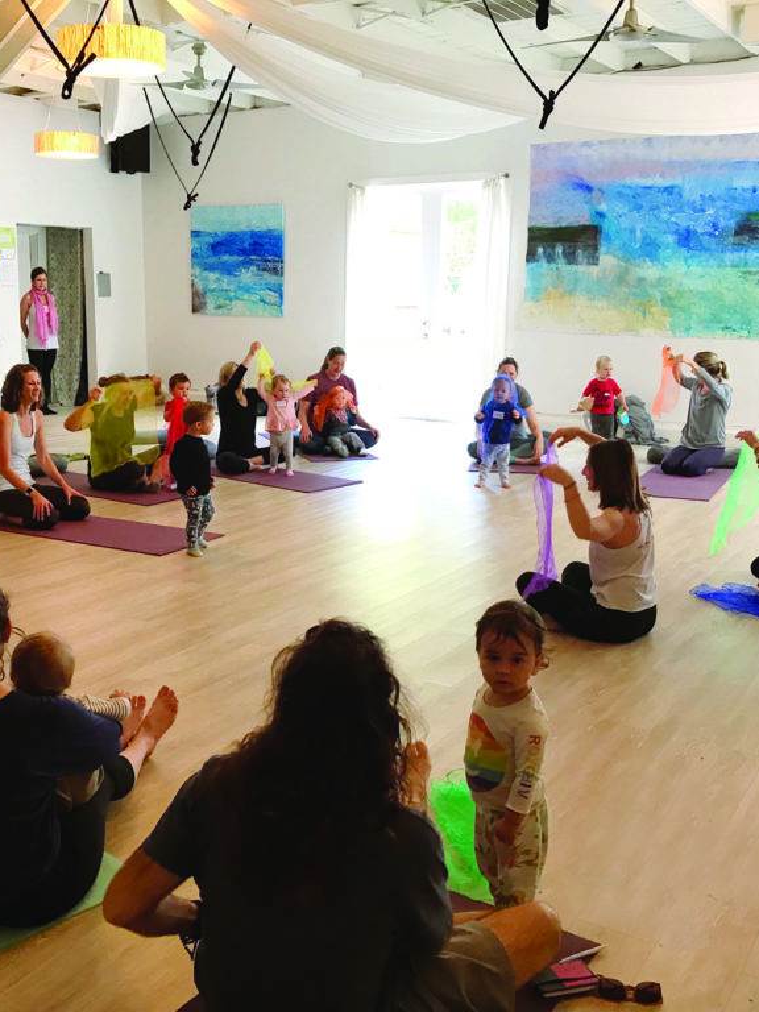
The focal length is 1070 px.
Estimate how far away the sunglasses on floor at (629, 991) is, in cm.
227.1
